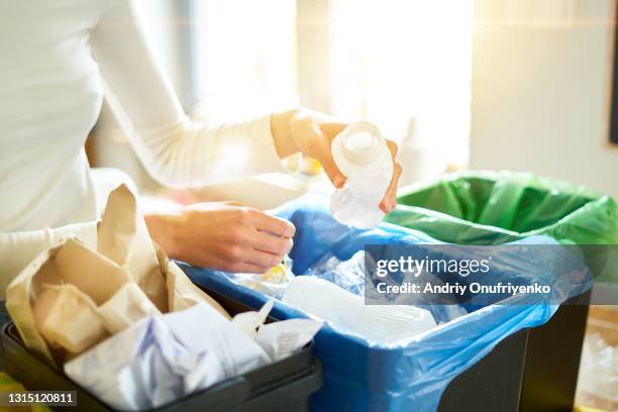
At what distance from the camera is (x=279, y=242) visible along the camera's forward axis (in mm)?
801

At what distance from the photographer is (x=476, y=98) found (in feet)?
5.29

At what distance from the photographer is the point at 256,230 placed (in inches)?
31.1

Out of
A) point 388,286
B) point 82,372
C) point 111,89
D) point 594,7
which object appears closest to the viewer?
point 82,372

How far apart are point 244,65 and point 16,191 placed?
153cm

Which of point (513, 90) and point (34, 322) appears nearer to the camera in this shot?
point (34, 322)

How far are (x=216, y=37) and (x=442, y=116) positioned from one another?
897mm

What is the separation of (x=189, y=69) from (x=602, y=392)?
1.75 metres

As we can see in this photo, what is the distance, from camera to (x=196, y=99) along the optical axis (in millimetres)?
2424

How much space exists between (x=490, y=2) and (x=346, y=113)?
62 centimetres

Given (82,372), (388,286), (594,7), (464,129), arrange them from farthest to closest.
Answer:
(464,129) → (594,7) → (388,286) → (82,372)

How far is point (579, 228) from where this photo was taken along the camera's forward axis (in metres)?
1.01

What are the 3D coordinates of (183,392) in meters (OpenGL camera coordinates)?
(-0.09, -0.13, -0.50)

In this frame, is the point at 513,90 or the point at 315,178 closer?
the point at 513,90

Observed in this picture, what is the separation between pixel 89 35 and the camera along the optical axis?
95 centimetres

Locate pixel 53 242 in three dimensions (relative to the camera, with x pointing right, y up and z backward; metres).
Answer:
(-0.28, -0.04, -0.79)

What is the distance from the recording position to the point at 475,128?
64.3 inches

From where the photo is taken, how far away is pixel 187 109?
8.02ft

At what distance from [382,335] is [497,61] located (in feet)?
3.34

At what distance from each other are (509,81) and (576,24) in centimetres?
19

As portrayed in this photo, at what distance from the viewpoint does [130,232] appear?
23.6 inches

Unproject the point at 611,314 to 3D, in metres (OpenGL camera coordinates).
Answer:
(0.52, -0.19, -1.24)
